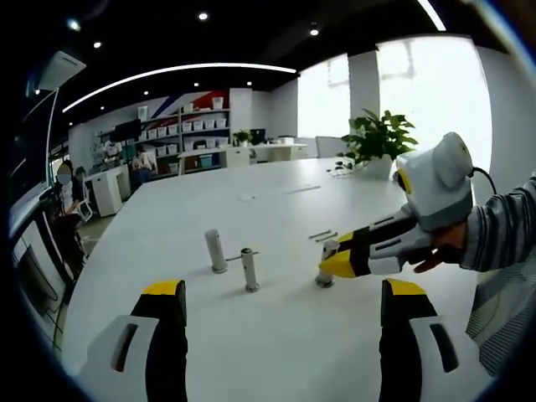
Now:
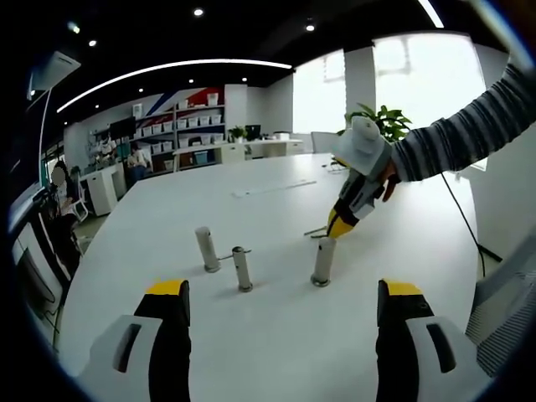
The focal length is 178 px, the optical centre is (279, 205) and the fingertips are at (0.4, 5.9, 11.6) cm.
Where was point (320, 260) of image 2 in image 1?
[324, 262]
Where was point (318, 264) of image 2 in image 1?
[322, 266]
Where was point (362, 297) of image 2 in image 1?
[365, 298]
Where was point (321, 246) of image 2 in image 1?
[325, 249]
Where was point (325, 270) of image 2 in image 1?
[329, 272]
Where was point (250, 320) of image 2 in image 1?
[256, 319]
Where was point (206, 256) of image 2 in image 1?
[214, 258]
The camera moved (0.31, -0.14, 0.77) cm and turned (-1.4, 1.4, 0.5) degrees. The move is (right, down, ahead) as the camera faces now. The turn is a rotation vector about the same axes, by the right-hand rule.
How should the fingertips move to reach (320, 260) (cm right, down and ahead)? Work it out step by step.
Match in image 1: (324, 262)
Lens distortion: small
Without the rotation = (324, 262) rotated by (1.4, -1.4, -0.5) degrees = (320, 257)
Disparity in y = 257 - 260 = -3 px, too small to triangulate
Depth: about 19.5 cm
Right of the camera: about 4.8 cm
Down from the camera: about 6.4 cm
Offset = (right, down, depth) - fingertips = (4.8, 6.4, 19.5) - (0.4, 5.9, 11.6) = (4.4, 0.5, 7.9) cm
Would the fingertips close on that exact spot? no
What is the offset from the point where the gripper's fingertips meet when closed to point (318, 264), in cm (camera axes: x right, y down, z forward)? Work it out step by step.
Match in image 1: (322, 266)
Lens distortion: small
Without the rotation = (322, 266) rotated by (1.4, -1.4, -0.5) degrees = (318, 261)
Disparity in y = 261 - 264 = -3 px, too small to triangulate
Depth: about 19.9 cm
Right of the camera: about 4.7 cm
Down from the camera: about 7.0 cm
Offset = (right, down, depth) - fingertips = (4.7, 7.0, 19.9) - (0.4, 5.9, 11.6) = (4.3, 1.1, 8.3) cm
Would the fingertips close on that exact spot? no
